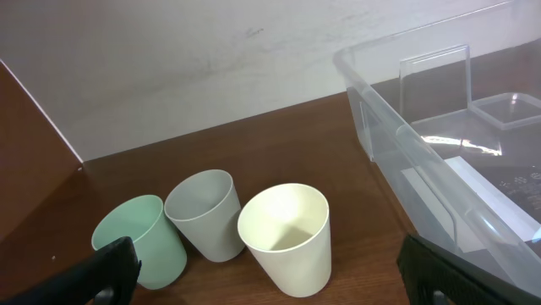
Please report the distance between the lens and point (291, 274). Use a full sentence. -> Measured from the camera, point (291, 274) is 22.6 centimetres away.
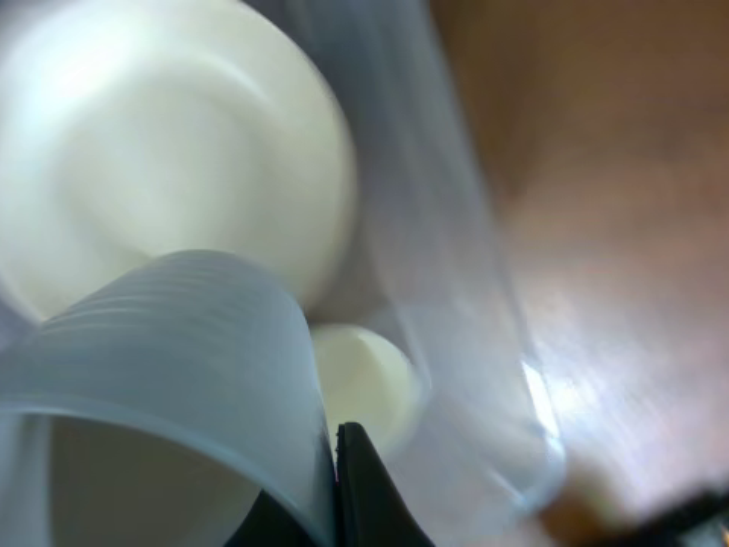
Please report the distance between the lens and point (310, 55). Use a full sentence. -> Measured from the camera, point (310, 55) is 34.9 centimetres away.
